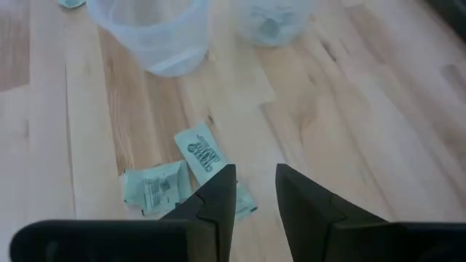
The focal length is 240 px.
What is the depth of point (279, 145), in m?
0.234
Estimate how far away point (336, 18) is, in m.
0.294
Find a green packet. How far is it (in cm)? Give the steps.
Pixel: (157, 185)
Opposite edges: (123, 194), (189, 183)
Size in the image = √((189 - 123)² + (194 - 183)²) = 67 px
True size ≈ 6.1 cm
Depth = focal length × true size / size in the image = 240 × 6.1 / 67 = 21.9 cm
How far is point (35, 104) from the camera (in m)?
0.267
